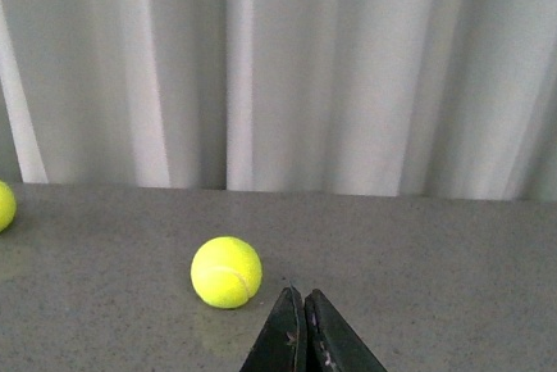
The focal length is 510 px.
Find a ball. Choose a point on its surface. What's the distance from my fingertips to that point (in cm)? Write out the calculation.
Where the fingertips would meet: at (288, 303), depth: about 10.0 cm
Ball: at (227, 268), depth: about 46.1 cm
Forward = object depth - fingertip depth = 46.1 - 10.0 = 36.1 cm
Right of the fingertips: about -2.7 cm
Down from the fingertips: about 5.0 cm
Distance = sqrt(forward^2 + right^2 + down^2) = sqrt(36.1^2 + (-2.7)^2 + 5.0^2) = 36.5 cm
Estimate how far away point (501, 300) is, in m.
0.51
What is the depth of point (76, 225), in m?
0.61
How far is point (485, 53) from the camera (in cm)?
60.9
